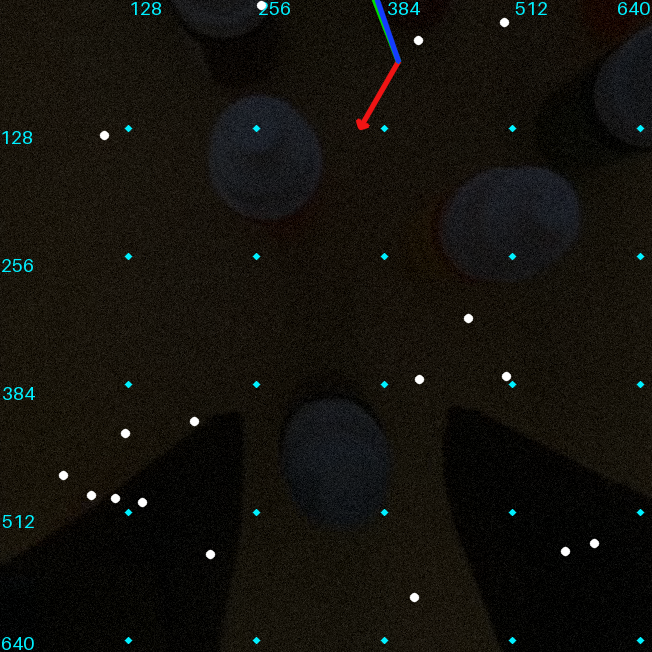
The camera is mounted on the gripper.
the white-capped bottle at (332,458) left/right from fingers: 3mm left
